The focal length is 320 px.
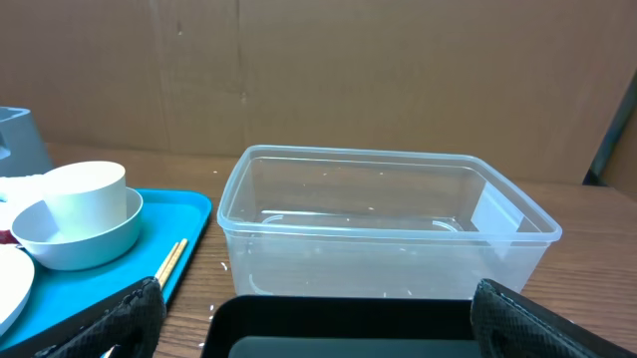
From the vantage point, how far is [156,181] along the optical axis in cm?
52.6

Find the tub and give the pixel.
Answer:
(384, 223)

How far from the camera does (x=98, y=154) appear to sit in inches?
24.09

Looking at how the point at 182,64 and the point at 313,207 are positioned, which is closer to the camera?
the point at 313,207

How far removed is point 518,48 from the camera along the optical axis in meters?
0.524

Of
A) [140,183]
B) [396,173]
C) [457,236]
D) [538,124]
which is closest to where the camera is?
[457,236]

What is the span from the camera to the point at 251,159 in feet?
1.341

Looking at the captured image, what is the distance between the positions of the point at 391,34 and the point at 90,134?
1.970ft

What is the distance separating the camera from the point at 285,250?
284mm

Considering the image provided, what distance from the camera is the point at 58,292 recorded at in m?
0.310

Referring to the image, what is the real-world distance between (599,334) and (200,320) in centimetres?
38.1

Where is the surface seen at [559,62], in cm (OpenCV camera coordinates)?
(39.8, -19.3, 53.0)

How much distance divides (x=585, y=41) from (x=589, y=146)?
19.1 centimetres

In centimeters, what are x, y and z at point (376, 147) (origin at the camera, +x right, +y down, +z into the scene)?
(10.9, -6.0, 61.3)

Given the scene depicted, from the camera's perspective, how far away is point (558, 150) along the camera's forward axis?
599mm

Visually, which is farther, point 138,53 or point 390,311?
point 138,53

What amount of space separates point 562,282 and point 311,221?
30.8cm

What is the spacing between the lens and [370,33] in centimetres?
52.5
